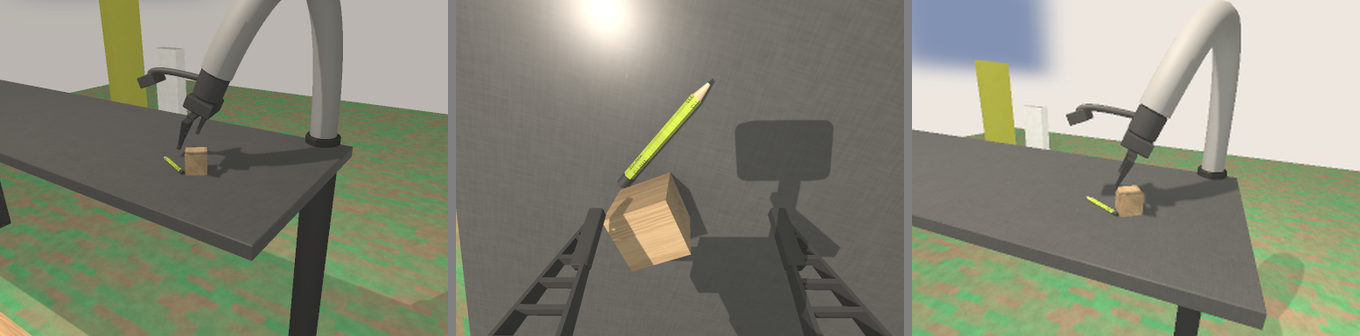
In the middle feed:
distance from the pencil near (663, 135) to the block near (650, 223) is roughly six centimetres
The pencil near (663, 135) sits seventeen centimetres from the camera.
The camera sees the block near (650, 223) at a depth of fifteen centimetres.
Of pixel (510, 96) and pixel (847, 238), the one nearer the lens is pixel (510, 96).
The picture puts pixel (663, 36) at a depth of fifteen centimetres.
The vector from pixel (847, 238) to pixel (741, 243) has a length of nine centimetres.
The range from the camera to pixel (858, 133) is seventeen centimetres.
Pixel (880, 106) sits seventeen centimetres from the camera.
